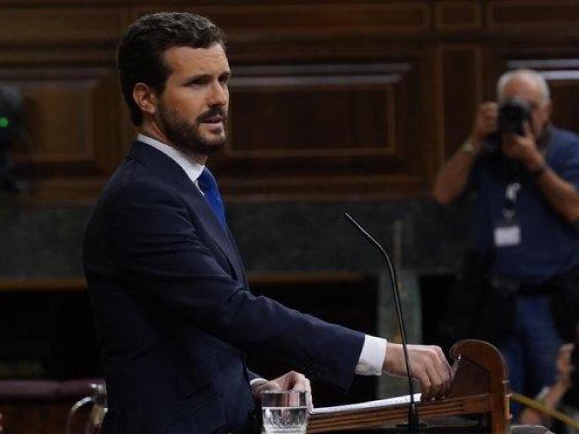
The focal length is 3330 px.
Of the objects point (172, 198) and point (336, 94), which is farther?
point (336, 94)

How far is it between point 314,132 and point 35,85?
1181 millimetres

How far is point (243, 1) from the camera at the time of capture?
13.9 m

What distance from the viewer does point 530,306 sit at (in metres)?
12.0

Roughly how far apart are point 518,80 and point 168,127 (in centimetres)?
674

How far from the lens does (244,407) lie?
5.33 m

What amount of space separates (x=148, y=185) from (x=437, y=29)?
28.2 feet

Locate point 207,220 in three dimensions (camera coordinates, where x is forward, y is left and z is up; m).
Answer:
(5.41, 0.13, -0.01)

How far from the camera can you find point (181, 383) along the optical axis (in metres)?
5.17

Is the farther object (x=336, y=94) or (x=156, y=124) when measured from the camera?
(x=336, y=94)

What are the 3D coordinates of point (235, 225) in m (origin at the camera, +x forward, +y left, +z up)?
(13.70, 0.22, -0.03)

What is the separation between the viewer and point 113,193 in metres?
5.33

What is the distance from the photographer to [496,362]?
4.98 metres

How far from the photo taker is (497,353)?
4947 millimetres

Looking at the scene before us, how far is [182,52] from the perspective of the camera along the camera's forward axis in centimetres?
539

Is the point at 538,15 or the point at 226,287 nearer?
the point at 226,287

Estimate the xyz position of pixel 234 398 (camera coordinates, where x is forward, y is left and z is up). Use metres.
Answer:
(5.28, 0.09, -0.29)

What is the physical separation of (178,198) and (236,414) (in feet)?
1.16

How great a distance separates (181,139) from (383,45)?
8.46 m

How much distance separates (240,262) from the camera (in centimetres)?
559

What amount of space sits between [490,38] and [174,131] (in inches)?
333
